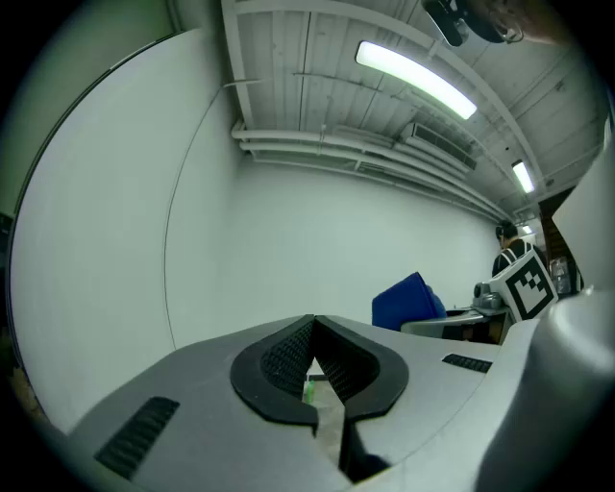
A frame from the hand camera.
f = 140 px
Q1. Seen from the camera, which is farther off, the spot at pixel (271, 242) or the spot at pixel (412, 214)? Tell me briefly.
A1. That's the spot at pixel (412, 214).

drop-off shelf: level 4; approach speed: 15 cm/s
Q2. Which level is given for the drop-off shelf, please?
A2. Level 4

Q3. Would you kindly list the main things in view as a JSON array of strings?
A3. ["gripper with black fingers", "white walls", "ceiling lights", "ceiling pipes", "blue chair", "black-and-white square marker", "person"]

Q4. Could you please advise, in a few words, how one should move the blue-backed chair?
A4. Hold its frame and move it slowly.

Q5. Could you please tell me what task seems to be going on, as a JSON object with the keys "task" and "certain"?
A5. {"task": "unclear; a gripper is held up in a room with nothing plainly in its grasp", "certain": false}

